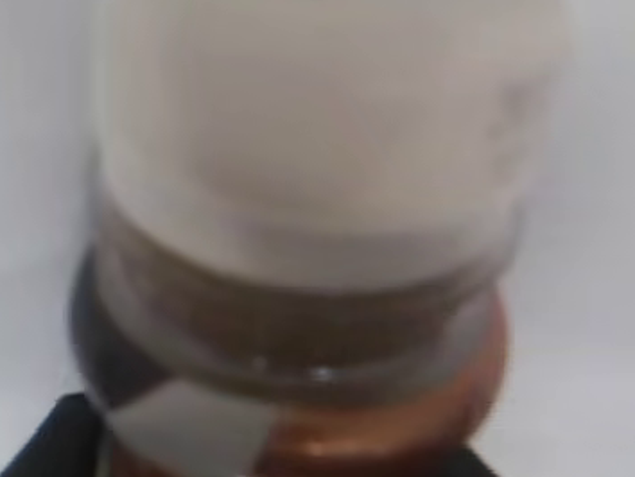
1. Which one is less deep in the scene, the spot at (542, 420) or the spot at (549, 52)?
spot at (549, 52)
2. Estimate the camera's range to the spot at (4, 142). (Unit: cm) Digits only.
9.7
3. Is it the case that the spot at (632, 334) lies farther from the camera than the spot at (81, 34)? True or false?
true
